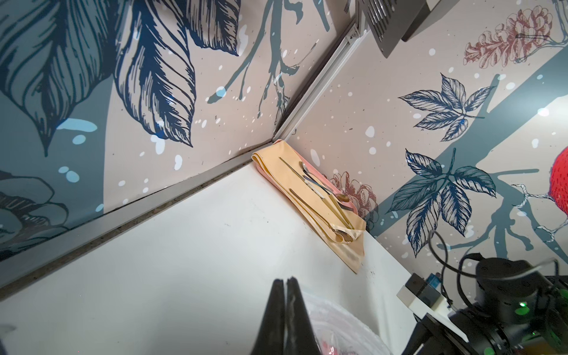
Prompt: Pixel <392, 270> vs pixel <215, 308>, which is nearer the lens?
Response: pixel <215, 308>

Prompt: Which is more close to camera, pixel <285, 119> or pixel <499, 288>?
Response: pixel <499, 288>

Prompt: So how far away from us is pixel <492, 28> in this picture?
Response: ~50.8 cm

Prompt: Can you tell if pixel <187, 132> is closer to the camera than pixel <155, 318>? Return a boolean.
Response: false

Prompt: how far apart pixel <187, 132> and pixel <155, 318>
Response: ~23.8 cm

